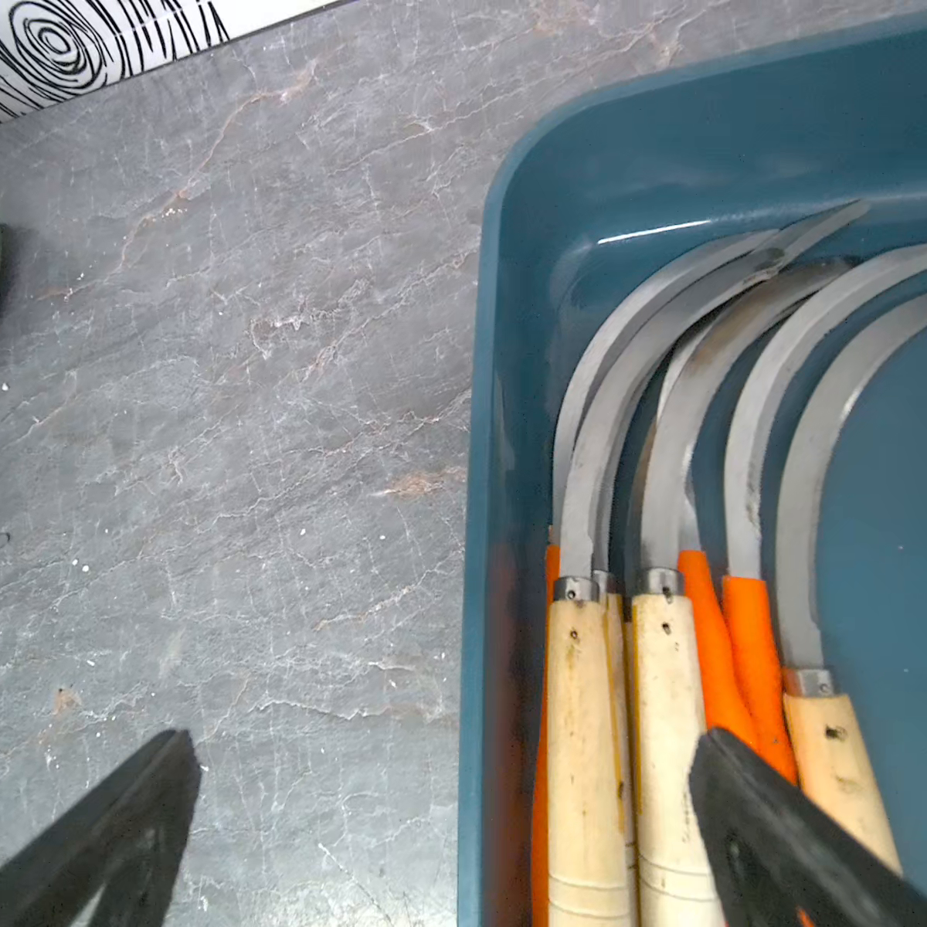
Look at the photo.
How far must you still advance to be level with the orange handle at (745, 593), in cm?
Approx. 9.4 cm.
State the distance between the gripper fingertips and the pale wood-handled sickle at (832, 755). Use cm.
Close to 15.6 cm.
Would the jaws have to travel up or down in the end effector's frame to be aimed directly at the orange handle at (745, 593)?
In the gripper frame, pointing straight at the orange handle at (745, 593) requires the gripper to move down.
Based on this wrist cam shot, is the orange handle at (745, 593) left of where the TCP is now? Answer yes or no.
No.
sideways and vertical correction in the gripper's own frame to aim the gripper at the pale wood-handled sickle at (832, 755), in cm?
Move 12.8 cm to the right and 7.1 cm down.
